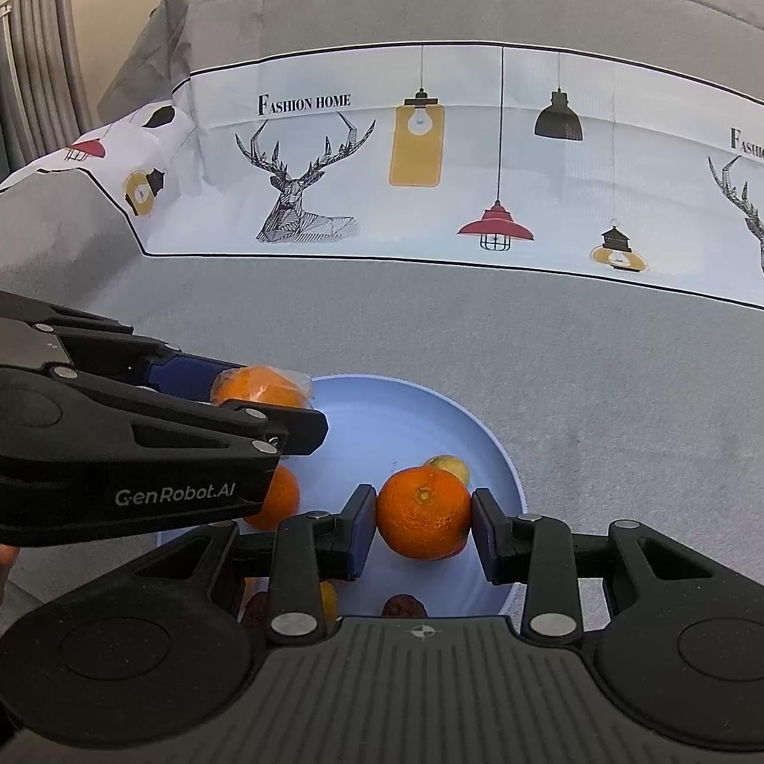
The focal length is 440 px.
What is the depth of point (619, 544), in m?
0.083
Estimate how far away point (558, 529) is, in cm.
9.6
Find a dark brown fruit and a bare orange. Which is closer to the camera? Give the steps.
Dark brown fruit: pixel (402, 606), depth ≈ 18.7 cm
Bare orange: pixel (424, 513), depth ≈ 13.8 cm
Compare the depths: 13.8 < 18.7
Answer: bare orange
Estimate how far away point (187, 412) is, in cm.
10.9
